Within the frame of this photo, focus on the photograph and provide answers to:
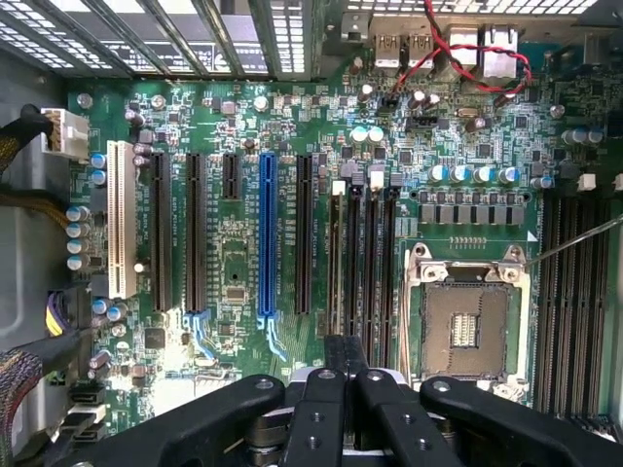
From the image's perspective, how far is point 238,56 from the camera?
192mm

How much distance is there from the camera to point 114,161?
0.659ft

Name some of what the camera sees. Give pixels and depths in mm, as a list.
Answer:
- processor socket (465, 326): 223 mm

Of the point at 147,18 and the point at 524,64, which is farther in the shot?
the point at 524,64

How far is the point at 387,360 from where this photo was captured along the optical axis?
0.730 ft

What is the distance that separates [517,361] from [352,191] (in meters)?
0.14

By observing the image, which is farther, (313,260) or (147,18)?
(313,260)

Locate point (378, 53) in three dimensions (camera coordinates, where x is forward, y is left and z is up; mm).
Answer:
(199, -35, 97)

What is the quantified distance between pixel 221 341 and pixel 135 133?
128mm

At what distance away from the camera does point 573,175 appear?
0.710 ft

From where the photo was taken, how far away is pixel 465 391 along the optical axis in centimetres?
10.0

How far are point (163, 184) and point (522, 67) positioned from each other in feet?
0.69

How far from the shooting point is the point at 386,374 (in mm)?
114

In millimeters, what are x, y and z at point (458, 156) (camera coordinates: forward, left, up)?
(219, -84, 47)

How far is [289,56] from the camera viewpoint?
183 millimetres

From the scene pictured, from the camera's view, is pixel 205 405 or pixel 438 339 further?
pixel 438 339

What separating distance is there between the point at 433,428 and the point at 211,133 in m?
0.19

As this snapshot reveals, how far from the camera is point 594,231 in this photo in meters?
0.17
